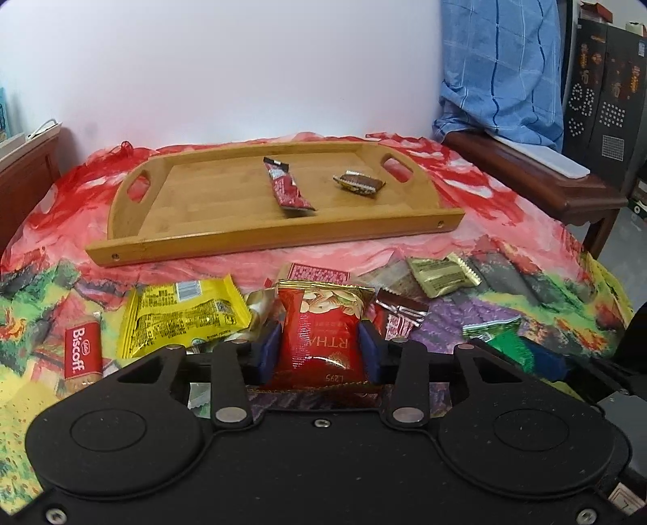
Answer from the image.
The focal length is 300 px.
Query: How much distance separates the camera from the point at (561, 132)? Give it in centimetres. Answer in a sentence.
Result: The depth is 71.8 centimetres.
Query: How much distance separates the camera from the point at (517, 137)? Give it in centimetres. Answer in a sentence.
Result: The depth is 64.0 centimetres.
Query: How much distance separates the camera from the point at (373, 293)? Give it in centimetres. Answer in a sentence.
Result: The depth is 19.3 centimetres.
Query: How much distance separates the camera from the point at (528, 341)? Give it in centimetres. Answer in a sentence.
Result: The depth is 17.3 centimetres.
Query: How much distance separates the camera from the point at (81, 232)? Give it in centimetres. Answer in a sentence.
Result: The depth is 27.3 centimetres.
Query: How much distance separates the camera from the point at (256, 265)? Give it in centimetres. Answer in a sentence.
Result: The depth is 25.3 centimetres.
Query: How far off is the point at (177, 148) from whoever took this picture? Give it in centimetres. Tell me briefly.
Result: Depth: 53.0 centimetres.
